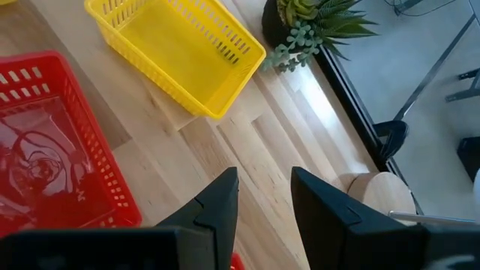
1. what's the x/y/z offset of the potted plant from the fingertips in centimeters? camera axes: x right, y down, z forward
(7.7, -17.0, 21.5)
